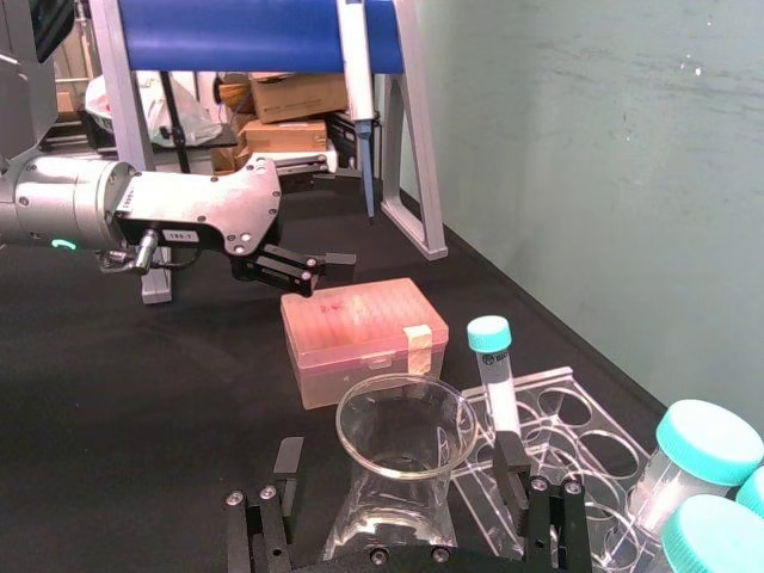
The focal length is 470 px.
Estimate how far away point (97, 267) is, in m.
0.51
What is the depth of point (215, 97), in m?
2.31
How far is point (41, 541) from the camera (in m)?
0.26
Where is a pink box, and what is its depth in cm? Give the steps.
Location: (353, 333)
Edges: (290, 353), (446, 323)
Size in the image = √((446 - 290)² + (353 - 323)²) = 159 px
Physical size ≈ 11.9 cm
Depth = focal length · physical size / size in the image = 470 · 11.9 / 159 = 35.2 cm
